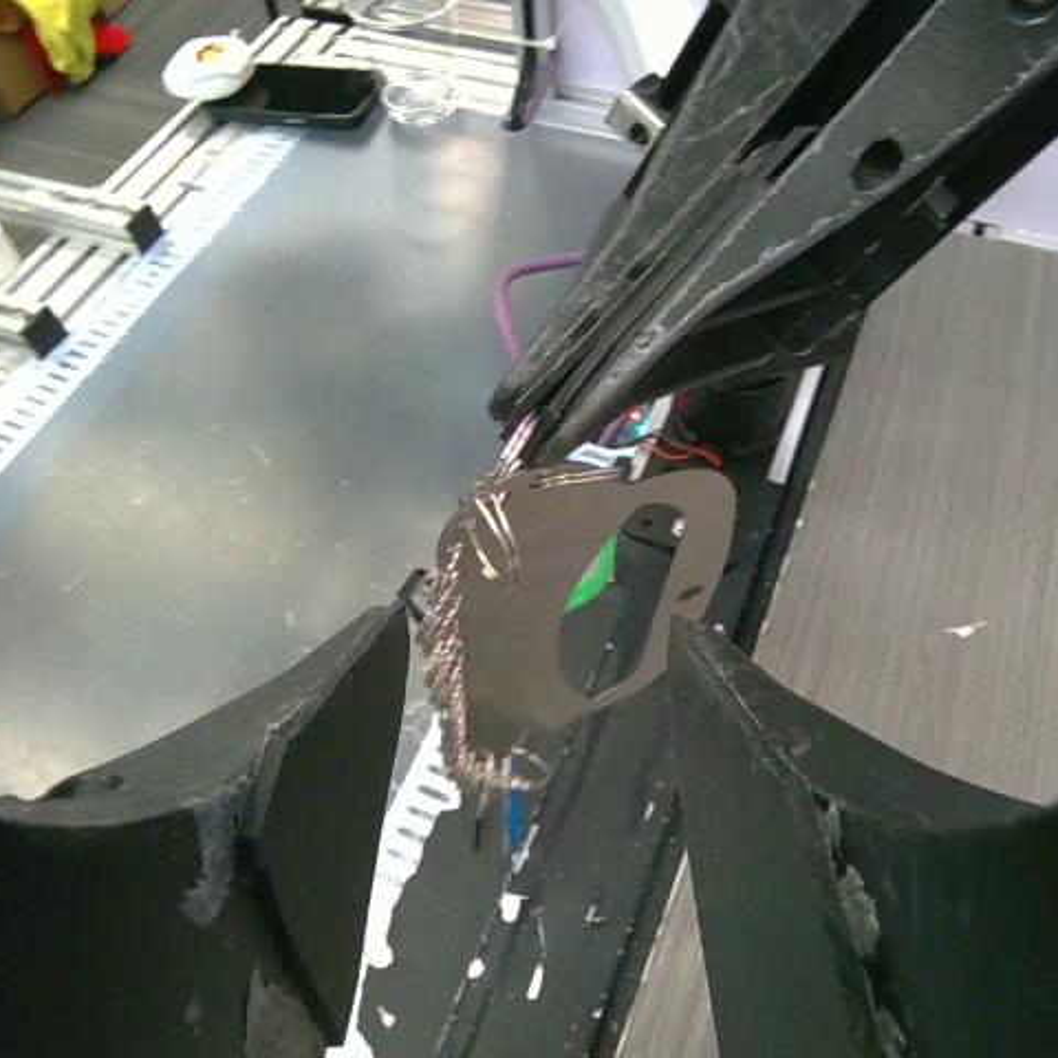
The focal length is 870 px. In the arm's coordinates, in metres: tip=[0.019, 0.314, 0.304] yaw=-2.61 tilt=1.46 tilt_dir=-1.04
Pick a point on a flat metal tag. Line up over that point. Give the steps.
Flat metal tag: pixel (580, 578)
Going straight down, the gripper lands at: (569, 922)
Error right in the image ≈ 0.008 m
Error up in the image ≈ 0.030 m
Image right, in the arm's axes = (cos(yaw), sin(yaw)) = (cos(-2.61), sin(-2.61)) = (-0.862, -0.507)
Image up, in the arm's axes = (-sin(yaw), cos(yaw)) = (0.507, -0.862)
Move = error right · image right + error up · image up = 0.008 · (-0.862, -0.507) + 0.030 · (0.507, -0.862) = (0.008, -0.030) m
Target = tip + move = (0.019, 0.314) + (0.008, -0.030) = (0.027, 0.284) m
Length of the move = √(0.008² + (-0.030)²) = 0.031 m
Lined up already (within 0.02 m)? 0.031 ≥ 0.02, so no
